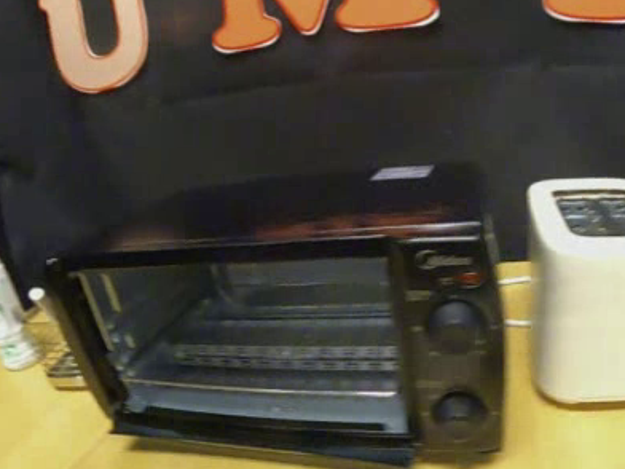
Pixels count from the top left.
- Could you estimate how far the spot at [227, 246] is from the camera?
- 30.4 centimeters
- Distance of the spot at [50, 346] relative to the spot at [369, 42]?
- 63.2 centimeters
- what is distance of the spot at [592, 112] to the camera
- 61.7 centimeters
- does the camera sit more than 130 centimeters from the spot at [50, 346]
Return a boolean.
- false
